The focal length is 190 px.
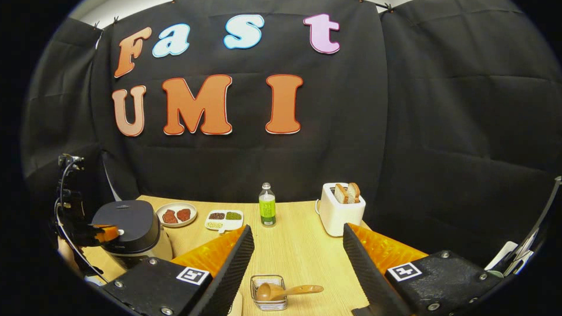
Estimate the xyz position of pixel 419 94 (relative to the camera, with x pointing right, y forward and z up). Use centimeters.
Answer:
(65.1, 65.7, 32.6)

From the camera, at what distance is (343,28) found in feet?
2.360

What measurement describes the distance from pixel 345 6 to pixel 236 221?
1380mm

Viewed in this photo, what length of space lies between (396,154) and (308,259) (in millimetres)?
720

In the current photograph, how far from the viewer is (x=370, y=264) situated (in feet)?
0.267

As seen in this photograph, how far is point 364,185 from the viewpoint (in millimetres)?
958

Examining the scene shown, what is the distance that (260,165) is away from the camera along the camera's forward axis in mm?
887

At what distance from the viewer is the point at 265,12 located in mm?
659

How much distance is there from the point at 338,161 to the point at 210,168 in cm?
63.7

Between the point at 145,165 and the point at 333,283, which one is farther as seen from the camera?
the point at 145,165

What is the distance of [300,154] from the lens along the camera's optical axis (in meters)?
0.883

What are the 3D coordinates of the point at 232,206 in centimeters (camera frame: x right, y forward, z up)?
(-24.0, 87.2, -27.1)

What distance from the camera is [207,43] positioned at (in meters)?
0.691

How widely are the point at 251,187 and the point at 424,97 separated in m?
0.980

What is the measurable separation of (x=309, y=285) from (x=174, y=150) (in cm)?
87.1

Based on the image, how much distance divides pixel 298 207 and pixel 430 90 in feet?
2.893

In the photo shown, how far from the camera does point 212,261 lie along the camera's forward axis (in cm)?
9.3

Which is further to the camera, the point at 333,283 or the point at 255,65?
the point at 255,65

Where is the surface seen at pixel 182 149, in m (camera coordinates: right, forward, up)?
(-0.495, 0.846, 0.039)

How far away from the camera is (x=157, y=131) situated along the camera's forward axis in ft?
2.655

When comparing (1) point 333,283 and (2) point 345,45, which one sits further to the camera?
(2) point 345,45
